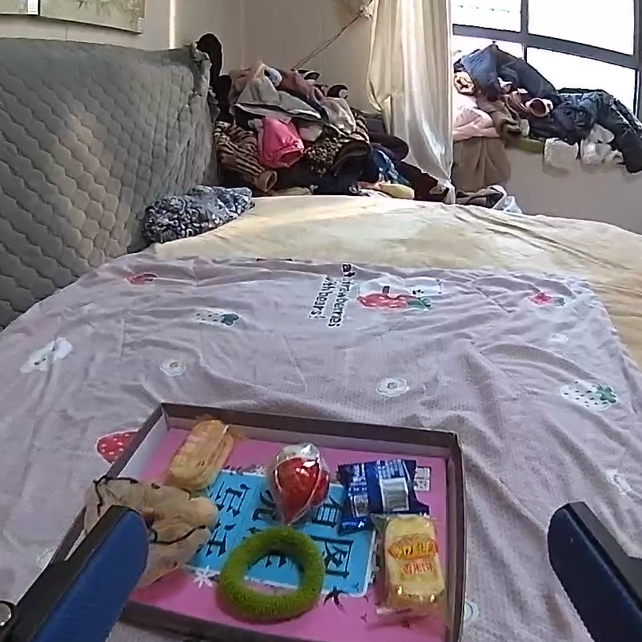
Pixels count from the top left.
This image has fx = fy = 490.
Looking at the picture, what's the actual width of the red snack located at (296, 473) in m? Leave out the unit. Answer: 0.049
